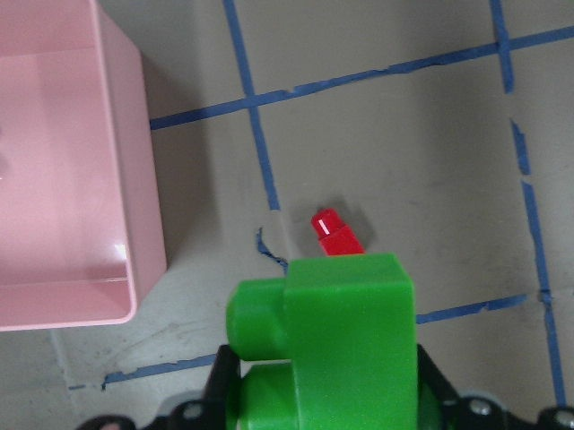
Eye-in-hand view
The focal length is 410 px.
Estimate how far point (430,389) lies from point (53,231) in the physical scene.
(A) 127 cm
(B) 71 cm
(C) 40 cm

(C) 40 cm

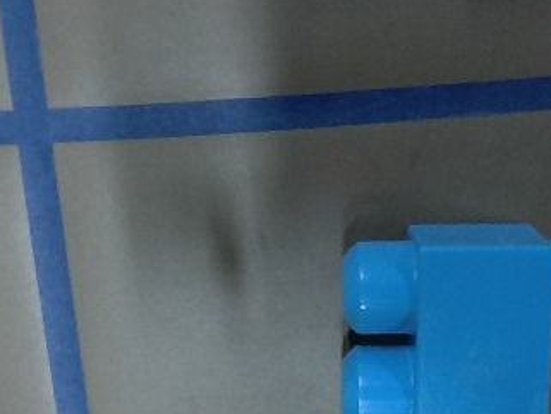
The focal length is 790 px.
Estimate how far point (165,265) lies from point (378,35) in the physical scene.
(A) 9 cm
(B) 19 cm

(A) 9 cm

